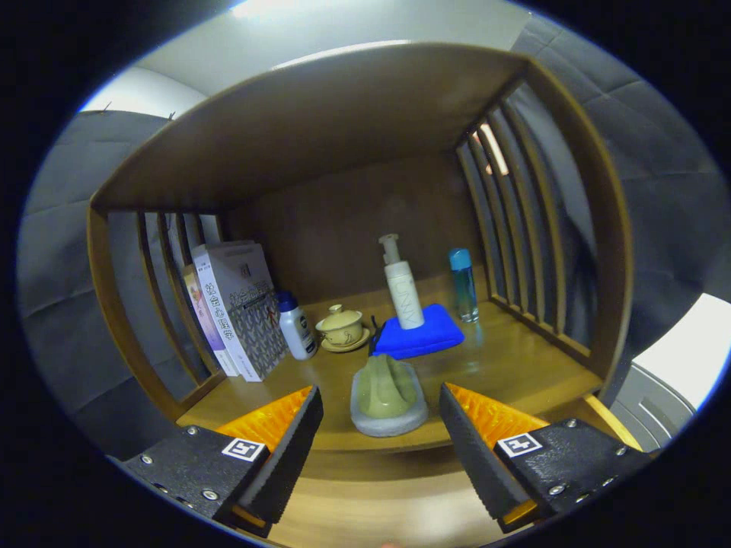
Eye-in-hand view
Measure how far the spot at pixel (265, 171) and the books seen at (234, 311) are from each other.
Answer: 26.8 cm
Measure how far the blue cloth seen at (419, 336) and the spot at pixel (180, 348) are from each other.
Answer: 38.7 cm
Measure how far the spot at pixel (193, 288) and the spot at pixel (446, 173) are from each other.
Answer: 54.0 cm
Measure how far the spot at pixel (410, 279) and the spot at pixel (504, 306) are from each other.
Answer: 17.9 cm
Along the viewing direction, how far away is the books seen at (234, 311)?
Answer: 34.7 cm
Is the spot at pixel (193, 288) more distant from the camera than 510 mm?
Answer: no
